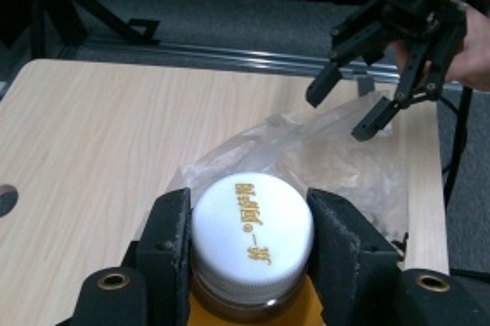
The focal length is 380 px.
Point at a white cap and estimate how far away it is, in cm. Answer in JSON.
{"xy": [253, 221], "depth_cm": 9.3}
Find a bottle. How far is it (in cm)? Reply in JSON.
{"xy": [255, 323], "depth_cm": 9.4}
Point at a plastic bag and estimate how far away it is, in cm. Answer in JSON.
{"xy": [336, 163], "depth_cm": 43.5}
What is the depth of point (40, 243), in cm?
43.5
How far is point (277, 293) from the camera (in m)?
0.09
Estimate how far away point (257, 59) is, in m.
1.43
